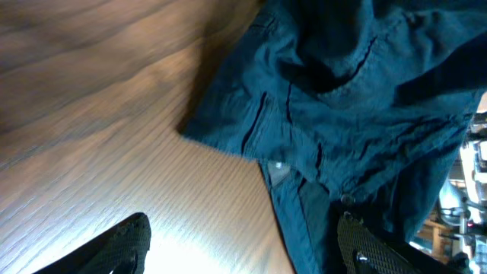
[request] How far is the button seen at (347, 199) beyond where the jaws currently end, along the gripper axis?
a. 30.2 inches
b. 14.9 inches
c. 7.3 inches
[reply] c. 7.3 inches
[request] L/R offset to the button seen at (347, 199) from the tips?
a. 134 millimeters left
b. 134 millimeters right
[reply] b. 134 millimeters right
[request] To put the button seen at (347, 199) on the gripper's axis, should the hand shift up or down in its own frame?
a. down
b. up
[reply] a. down
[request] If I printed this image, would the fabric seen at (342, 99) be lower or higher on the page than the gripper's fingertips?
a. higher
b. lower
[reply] a. higher
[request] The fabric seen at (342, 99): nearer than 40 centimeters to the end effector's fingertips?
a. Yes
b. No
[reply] a. Yes
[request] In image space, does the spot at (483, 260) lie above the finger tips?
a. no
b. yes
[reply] a. no
